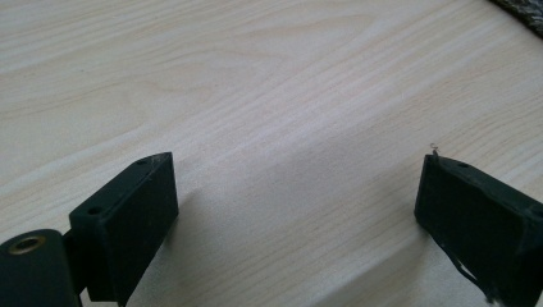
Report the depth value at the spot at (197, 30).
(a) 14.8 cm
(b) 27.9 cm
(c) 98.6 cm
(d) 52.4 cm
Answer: (a)
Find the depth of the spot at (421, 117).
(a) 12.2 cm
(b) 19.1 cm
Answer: (a)
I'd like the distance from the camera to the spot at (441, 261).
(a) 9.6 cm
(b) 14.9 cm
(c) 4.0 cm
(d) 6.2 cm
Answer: (a)
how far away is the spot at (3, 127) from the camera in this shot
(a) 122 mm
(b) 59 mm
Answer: (a)
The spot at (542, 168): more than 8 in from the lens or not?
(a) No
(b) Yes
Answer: (a)
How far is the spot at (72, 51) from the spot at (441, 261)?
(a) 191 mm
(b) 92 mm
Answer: (a)
